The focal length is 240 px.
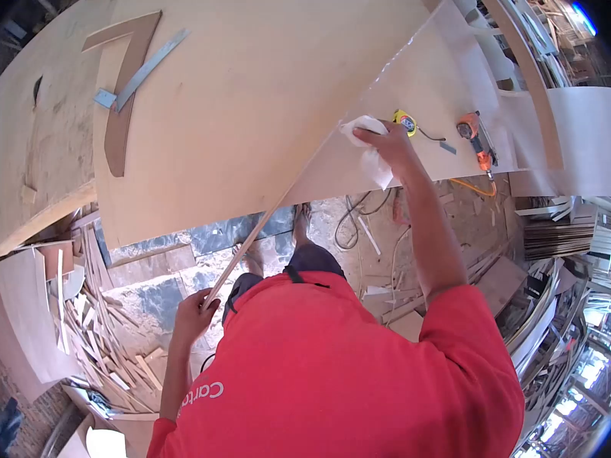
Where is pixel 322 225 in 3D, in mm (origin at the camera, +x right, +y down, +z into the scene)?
(109, -22, 1471)

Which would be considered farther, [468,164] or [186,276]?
[186,276]

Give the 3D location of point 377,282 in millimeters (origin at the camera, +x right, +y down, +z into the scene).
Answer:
(517, 379, 1604)

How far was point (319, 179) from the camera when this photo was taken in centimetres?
51.7

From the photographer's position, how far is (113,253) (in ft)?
3.899

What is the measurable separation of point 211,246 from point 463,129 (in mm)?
1382

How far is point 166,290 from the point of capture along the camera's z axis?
1.287 meters

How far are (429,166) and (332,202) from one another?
894 millimetres

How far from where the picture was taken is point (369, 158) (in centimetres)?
41.8

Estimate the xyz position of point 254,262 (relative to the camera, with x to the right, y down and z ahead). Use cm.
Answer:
(-30.2, 20.1, 137.3)

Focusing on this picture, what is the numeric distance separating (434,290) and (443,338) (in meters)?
0.160

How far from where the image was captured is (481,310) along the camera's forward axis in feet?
0.829

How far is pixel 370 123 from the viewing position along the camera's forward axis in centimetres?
39.6

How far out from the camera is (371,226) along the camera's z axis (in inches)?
61.32

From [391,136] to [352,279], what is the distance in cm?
129.2

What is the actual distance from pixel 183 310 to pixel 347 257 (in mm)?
1215

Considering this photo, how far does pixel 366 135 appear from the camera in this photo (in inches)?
15.91

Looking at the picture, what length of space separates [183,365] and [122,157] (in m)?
0.490

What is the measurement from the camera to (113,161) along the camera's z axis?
1.342 feet
